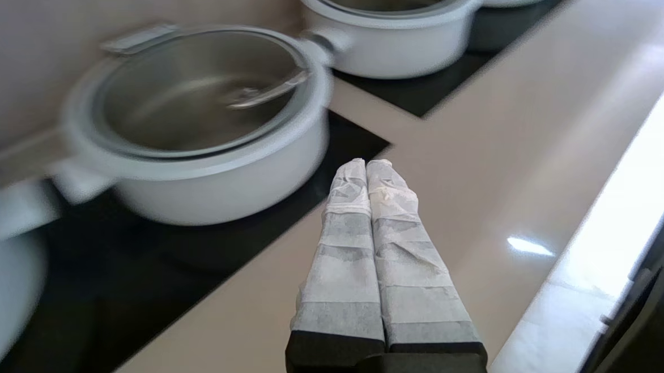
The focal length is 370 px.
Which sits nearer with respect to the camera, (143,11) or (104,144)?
(104,144)

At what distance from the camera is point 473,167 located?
1.857ft

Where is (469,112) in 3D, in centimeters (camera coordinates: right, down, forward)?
(24.5, -13.2, 65.4)

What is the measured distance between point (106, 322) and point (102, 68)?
1.189 ft

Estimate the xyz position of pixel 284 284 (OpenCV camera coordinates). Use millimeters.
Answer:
(-55, 115, 424)

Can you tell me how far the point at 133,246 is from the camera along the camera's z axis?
0.464m

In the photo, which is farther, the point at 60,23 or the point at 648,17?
the point at 648,17

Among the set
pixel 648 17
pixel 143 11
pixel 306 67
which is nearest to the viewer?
pixel 306 67

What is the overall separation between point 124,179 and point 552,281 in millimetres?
524

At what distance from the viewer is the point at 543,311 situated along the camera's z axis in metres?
0.417

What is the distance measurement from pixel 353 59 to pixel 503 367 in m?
0.526

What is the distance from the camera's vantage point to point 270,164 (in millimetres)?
447

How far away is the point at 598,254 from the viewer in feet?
1.520

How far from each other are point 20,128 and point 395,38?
2.064ft

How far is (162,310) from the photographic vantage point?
1.335 ft

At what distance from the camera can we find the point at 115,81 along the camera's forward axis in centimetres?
53.1

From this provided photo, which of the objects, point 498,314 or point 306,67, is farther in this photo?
point 306,67

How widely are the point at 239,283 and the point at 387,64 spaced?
1.473ft

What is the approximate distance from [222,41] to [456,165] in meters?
0.428

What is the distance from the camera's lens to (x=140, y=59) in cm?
56.3

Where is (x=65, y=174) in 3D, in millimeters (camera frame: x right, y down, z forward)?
(-302, -13, 414)

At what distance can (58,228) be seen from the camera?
0.486 metres

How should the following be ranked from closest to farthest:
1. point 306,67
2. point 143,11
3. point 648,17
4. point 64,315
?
1. point 64,315
2. point 306,67
3. point 143,11
4. point 648,17
